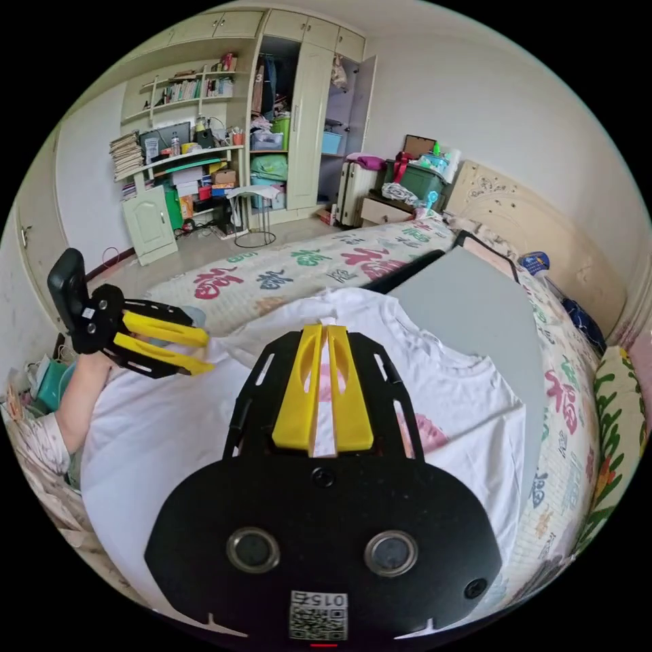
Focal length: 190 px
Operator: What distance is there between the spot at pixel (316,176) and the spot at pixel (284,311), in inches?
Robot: 113.1 inches
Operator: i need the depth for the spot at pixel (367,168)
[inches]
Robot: 67.9 inches
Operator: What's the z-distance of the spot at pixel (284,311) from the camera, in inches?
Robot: 15.3 inches
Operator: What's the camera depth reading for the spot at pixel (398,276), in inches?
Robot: 23.5 inches
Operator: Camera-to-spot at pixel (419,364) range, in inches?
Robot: 13.8 inches
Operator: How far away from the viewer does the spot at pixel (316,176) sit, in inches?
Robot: 88.3 inches
